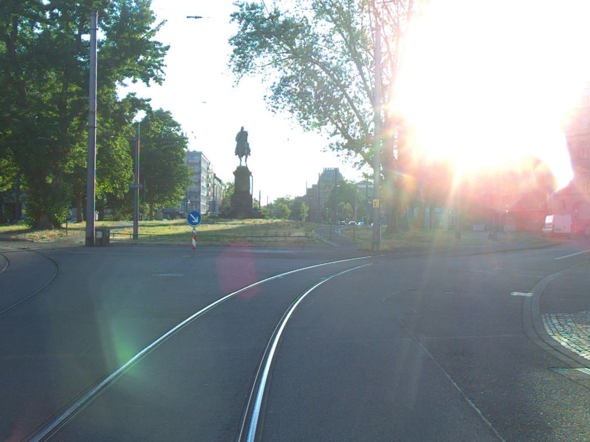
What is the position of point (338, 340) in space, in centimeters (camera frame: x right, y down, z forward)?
(57, 149, 865)

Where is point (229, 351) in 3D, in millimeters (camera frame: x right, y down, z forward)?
(-771, 1467, 7844)

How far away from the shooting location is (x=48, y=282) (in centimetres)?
1574

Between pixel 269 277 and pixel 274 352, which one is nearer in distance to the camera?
pixel 274 352

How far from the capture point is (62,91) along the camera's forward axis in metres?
44.9

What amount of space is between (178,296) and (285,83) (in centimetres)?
2841

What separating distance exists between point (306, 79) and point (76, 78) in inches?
616

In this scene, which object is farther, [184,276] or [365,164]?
[365,164]

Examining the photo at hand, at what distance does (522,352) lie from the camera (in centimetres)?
813

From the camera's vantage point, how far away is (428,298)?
1334 centimetres

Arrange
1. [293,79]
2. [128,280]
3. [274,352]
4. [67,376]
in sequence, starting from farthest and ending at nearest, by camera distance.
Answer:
[293,79] > [128,280] > [274,352] > [67,376]

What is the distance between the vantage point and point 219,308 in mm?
11545

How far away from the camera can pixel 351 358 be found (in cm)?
745

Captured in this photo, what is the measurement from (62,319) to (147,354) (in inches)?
111

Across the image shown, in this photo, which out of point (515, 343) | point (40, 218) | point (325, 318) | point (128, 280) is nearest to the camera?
point (515, 343)

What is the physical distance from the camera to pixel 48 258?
24472mm

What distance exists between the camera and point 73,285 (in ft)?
48.4

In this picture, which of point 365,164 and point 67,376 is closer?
point 67,376

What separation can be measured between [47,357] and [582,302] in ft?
34.2

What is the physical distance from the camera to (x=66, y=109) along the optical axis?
1759 inches

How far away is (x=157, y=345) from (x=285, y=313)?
10.5 feet

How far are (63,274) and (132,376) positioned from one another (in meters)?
12.3

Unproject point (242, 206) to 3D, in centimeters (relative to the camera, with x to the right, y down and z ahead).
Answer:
(-610, -161, 7817)
